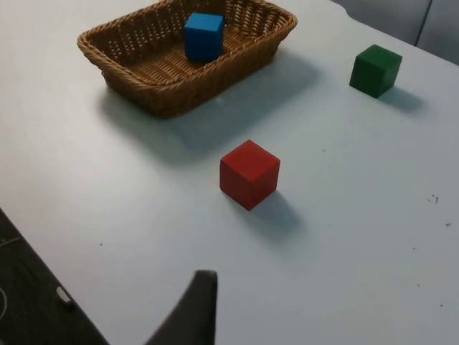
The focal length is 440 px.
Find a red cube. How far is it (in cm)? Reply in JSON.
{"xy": [249, 175], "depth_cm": 47.0}
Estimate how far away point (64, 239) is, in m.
0.468
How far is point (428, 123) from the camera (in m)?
0.618
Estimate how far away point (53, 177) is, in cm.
52.9
